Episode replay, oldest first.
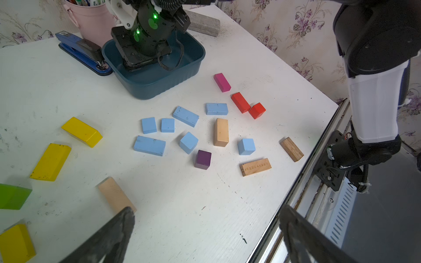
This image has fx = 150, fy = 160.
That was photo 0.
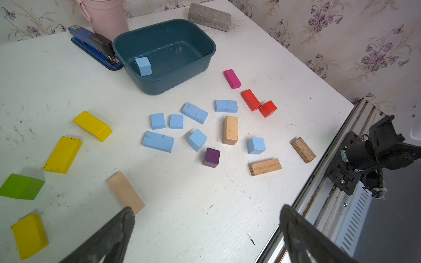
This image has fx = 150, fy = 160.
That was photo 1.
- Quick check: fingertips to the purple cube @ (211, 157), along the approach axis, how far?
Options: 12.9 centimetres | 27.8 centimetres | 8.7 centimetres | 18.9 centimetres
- 18.9 centimetres
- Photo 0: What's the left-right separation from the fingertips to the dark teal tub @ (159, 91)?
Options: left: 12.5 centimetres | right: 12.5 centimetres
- left: 12.5 centimetres
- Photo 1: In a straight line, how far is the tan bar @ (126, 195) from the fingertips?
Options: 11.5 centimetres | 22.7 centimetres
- 22.7 centimetres
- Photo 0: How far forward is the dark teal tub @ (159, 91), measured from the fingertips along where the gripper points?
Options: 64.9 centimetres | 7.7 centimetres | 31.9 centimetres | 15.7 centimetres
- 31.9 centimetres
